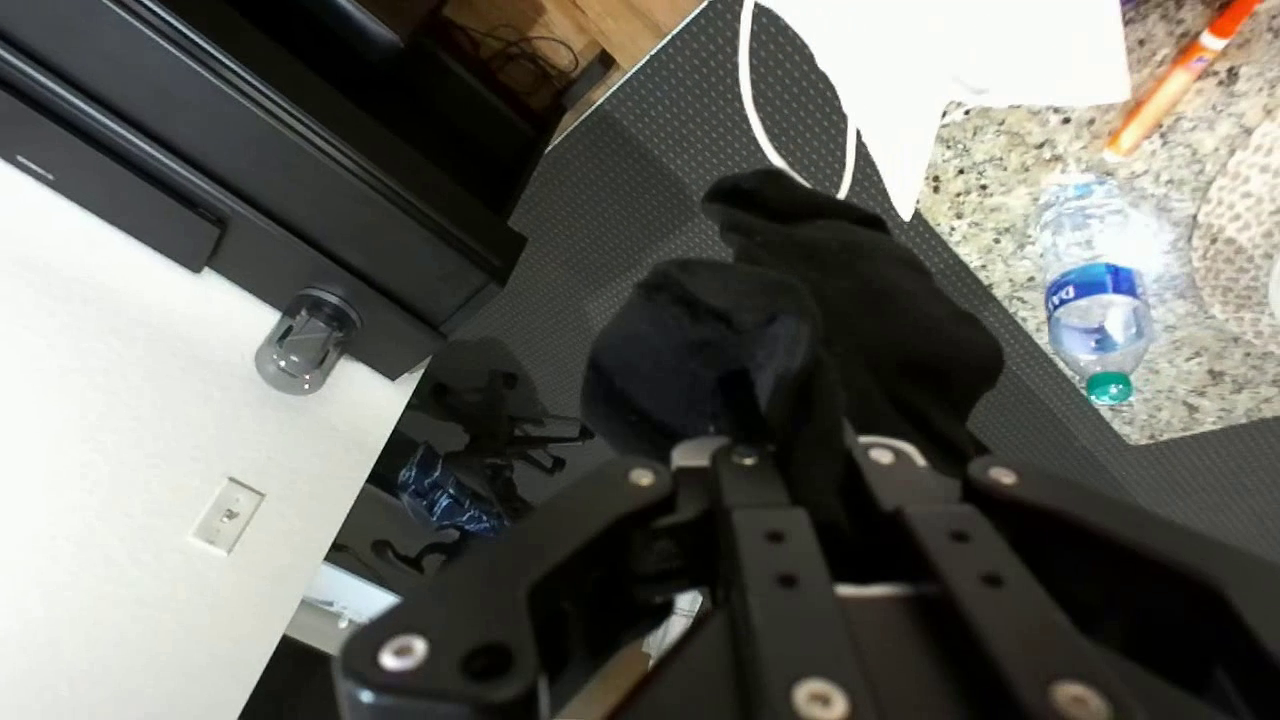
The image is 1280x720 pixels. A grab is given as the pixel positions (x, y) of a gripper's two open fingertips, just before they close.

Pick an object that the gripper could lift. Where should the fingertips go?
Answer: [[1049, 381], [1173, 353]]

